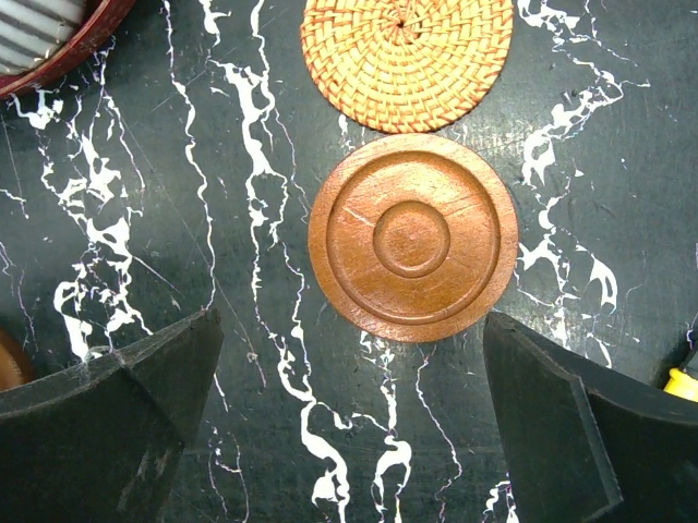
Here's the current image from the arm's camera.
1. For this image, determine the depth of the surface at (611, 487). Report lengths in cm.
7.0 cm, roughly.
2. Which object lies further away from the lens, the surface at (123, 439) or the red tray near (28, 78)?
The red tray near (28, 78) sits farther back.
3. Find the real distance, not the image one, between the red tray near (28, 78) and the surface at (621, 338). Report lengths in cm.
My estimate is 34.1 cm.
4. Along the viewing direction, how far away is the surface at (213, 142) in cm?
Roughly 27.0 cm from the viewpoint.
